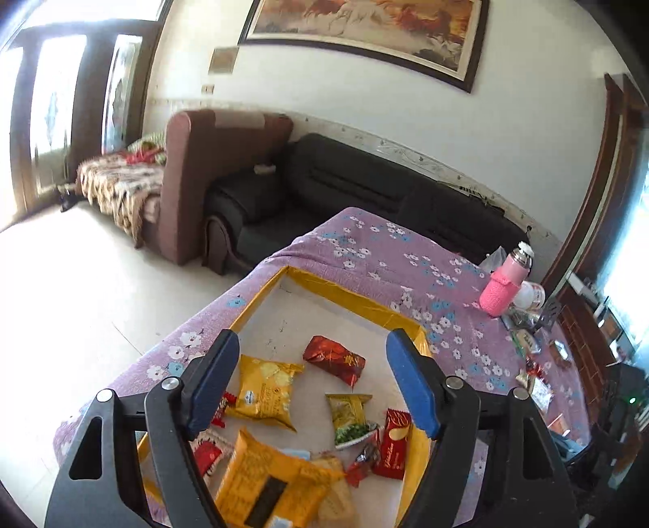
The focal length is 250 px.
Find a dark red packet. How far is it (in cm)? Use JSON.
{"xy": [332, 359], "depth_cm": 25.6}
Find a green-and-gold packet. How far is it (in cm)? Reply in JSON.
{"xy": [349, 414], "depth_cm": 21.8}
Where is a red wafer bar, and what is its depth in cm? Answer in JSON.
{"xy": [392, 444], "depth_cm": 20.4}
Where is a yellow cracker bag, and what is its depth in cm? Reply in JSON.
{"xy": [265, 391], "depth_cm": 20.6}
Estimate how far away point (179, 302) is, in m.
1.193
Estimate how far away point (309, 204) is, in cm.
153.0
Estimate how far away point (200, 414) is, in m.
0.065
